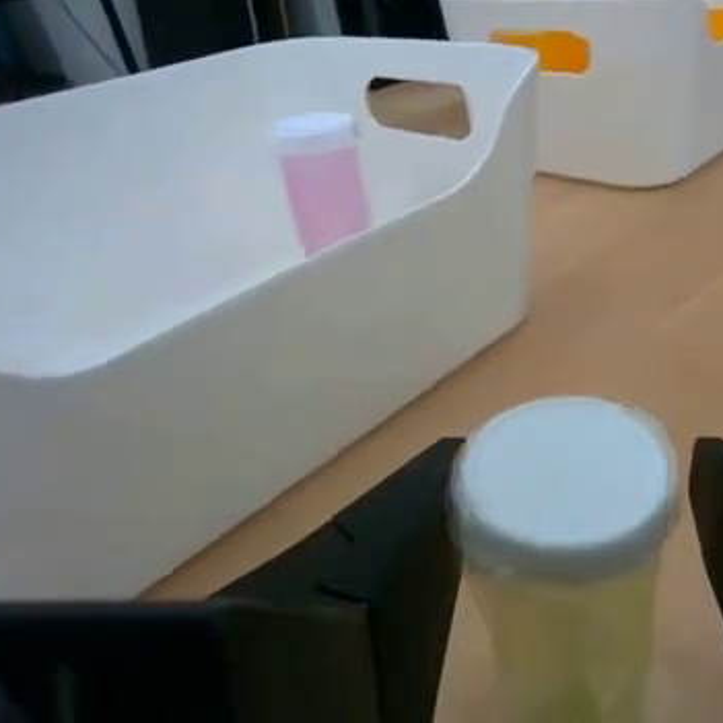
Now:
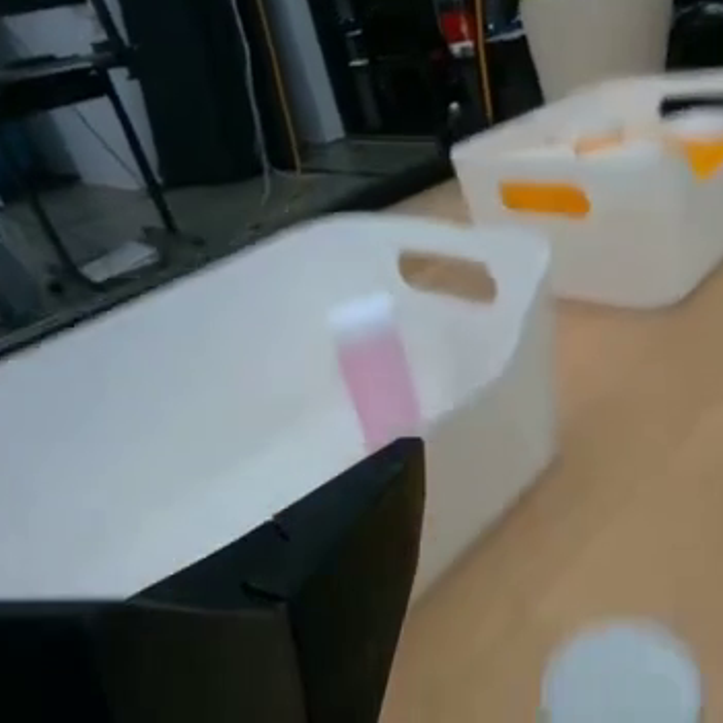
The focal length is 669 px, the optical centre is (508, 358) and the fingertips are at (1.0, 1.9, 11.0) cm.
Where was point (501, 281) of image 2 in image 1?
[475, 104]
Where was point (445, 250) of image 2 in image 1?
[419, 75]
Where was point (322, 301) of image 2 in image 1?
[273, 116]
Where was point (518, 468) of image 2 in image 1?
[488, 316]
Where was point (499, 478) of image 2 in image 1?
[460, 320]
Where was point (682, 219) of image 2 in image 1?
[690, 88]
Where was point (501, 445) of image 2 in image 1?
[464, 279]
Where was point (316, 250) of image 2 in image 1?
[275, 63]
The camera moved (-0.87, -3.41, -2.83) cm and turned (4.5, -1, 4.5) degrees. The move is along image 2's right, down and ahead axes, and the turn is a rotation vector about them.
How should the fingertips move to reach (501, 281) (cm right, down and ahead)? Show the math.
Match in image 1: (475, 104)
Lens distortion: small
Without the rotation = (475, 104) rotated by (-4.5, 1, -4.5) degrees = (470, 165)
Parallax in y = 165 - 281 = -116 px
Pixels from centre = 165 - 358 = -193 px
Depth = (focal length * move down - pixels from centre * move ahead) / parallax = (669 * (-3.41) - (-193) * (-2.83)) / (-116) = (-2281.29 - 546.19) / (-116) = -2827.48 / (-116) = 24.4 cm
Right of the camera = (x - centre x) * depth / focal length = (501 - 508) * 24.4 / 669 = -0.3 cm
Down from the camera = (y - centre y) * depth / focal length = (281 - 358) * 24.4 / 669 = -2.8 cm
Offset = (right, down, depth) - fingertips = (-0.3, -2.8, 24.4) - (1.0, 1.9, 11.0) = (-1.3, -4.7, 13.4) cm
If I closed now, would that point be between the fingertips? no
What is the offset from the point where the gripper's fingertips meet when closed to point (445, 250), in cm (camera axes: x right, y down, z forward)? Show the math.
Match in image 1: (419, 75)
Lens distortion: small
Without the rotation = (419, 75) rotated by (-4.5, 1, -4.5) degrees = (414, 143)
Parallax in y = 143 - 250 = -107 px
Pixels from centre = 143 - 358 = -215 px
Depth = (focal length * move down - pixels from centre * move ahead) / parallax = (669 * (-3.41) - (-215) * (-2.83)) / (-107) = (-2281.29 - 608.45) / (-107) = -2889.74 / (-107) = 27.0 cm
Right of the camera = (x - centre x) * depth / focal length = (445 - 508) * 27.0 / 669 = -2.5 cm
Down from the camera = (y - centre y) * depth / focal length = (250 - 358) * 27.0 / 669 = -4.4 cm
Offset = (right, down, depth) - fingertips = (-2.5, -4.4, 27.0) - (1.0, 1.9, 11.0) = (-3.5, -6.3, 16.0) cm
If I closed now, would that point be between the fingertips? no
